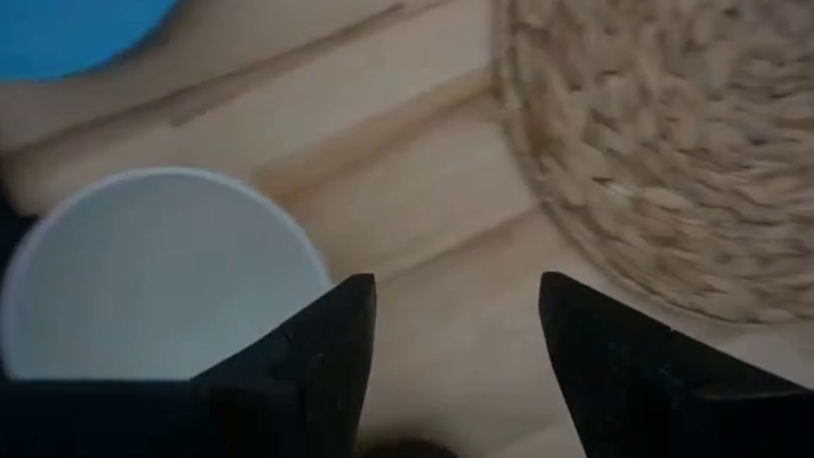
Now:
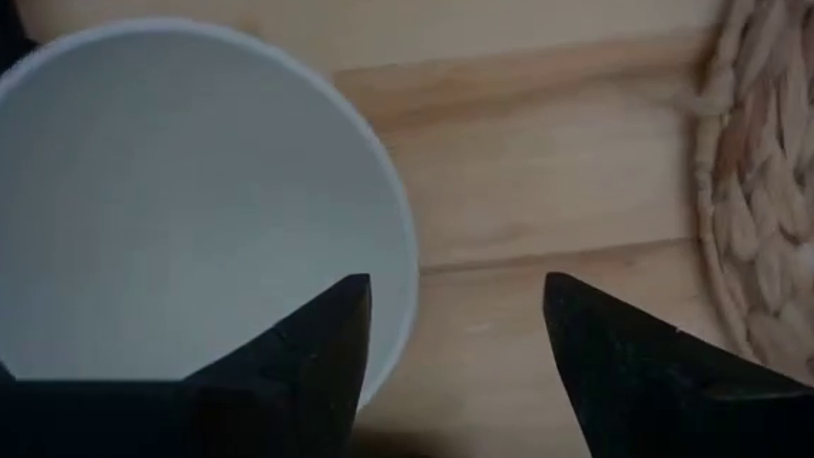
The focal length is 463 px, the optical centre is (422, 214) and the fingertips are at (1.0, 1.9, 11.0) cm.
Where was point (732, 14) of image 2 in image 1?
[500, 50]
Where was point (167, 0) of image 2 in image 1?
[120, 159]
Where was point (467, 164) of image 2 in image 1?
[361, 204]
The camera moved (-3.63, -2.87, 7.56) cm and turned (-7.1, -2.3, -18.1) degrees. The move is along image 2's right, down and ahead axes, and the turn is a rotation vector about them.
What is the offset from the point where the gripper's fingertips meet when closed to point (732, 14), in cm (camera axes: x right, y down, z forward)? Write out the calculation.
In image 1: (500, 50)
Lens distortion: small
Corrected for the turn = (500, 50) rotated by (7.1, 2.3, 18.1) degrees = (583, 19)
Parallax in x = 583 − 732 = -149 px
Pixels from centre = 583 − 422 = 161 px
Depth = (focal length × move right − pixels from centre × move ahead) / parallax = (463 × (-3.63) − 161 × 7.56) / (-149) = (-1680.69 − 1217.16) / (-149) = -2897.85 / (-149) = 19.4 cm
Right of the camera ≈ 13.1 cm
Down from the camera ≈ -8.6 cm
From the fingertips = (right, down, depth) − fingertips = (13.1, -8.6, 19.4) − (1.0, 1.9, 11.0) = (12.1, -10.5, 8.4) cm
Would closing now pinch that exact spot? no
